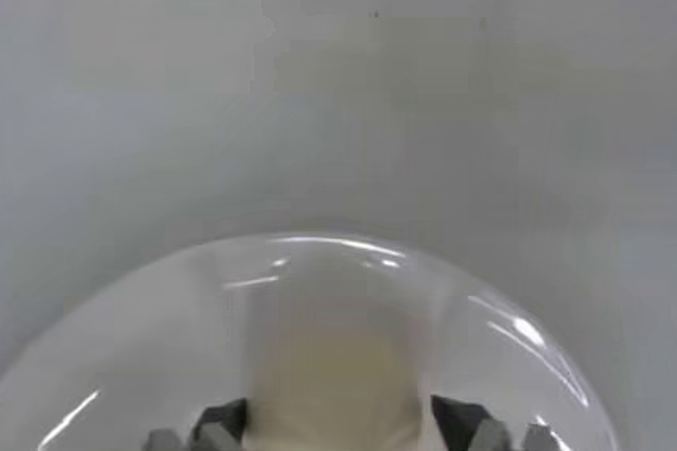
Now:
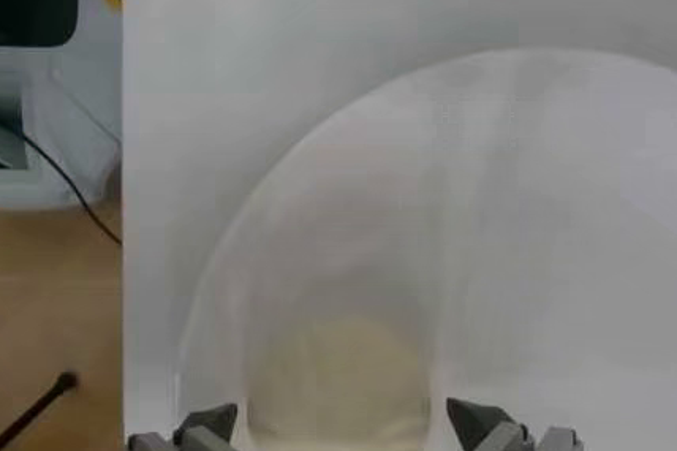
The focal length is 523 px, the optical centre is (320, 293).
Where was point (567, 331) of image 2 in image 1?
out of view
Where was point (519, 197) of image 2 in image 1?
[294, 361]
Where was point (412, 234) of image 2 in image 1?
[186, 402]
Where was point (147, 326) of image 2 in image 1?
out of view
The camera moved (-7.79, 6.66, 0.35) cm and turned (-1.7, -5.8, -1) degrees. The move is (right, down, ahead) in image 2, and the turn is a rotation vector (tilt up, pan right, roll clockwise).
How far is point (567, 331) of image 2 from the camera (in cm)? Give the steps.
In image 1: out of view, so can't triangulate
Depth: about 24.2 cm
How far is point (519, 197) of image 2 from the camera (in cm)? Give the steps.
In image 1: (294, 361)
Lens distortion: small
With the camera's turn undone = (294, 361) rotated by (1.7, 5.8, 1) degrees = (346, 345)
Shift in x = 346 - 519 = -173 px
Pixels from centre = 346 - 320 = 26 px
Depth = (focal length * move right - pixels from centre * move ahead) / shift = (523 * (-7.79) - 26 * 0.35) / (-173) = (-4074.17 - 9.1) / (-173) = -4083.27 / (-173) = 23.6 cm
